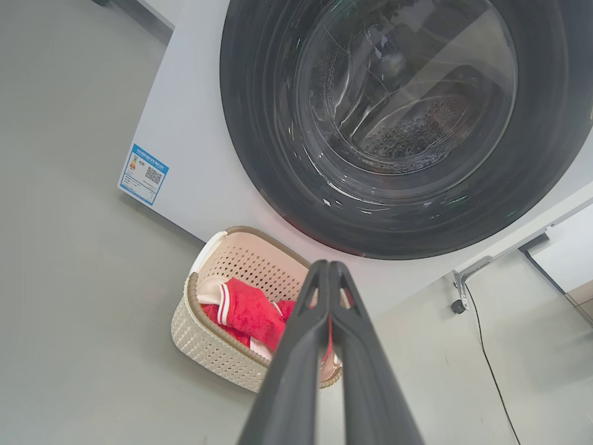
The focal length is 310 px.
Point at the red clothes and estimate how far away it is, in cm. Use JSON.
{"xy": [248, 312], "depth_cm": 44.6}
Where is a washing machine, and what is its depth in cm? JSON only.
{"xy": [199, 167], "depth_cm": 47.5}
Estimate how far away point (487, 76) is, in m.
0.375
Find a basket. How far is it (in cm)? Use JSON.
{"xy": [205, 336], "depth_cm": 37.6}
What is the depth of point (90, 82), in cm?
66.8
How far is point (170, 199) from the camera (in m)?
0.519
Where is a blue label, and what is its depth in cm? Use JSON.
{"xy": [142, 175], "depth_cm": 50.0}
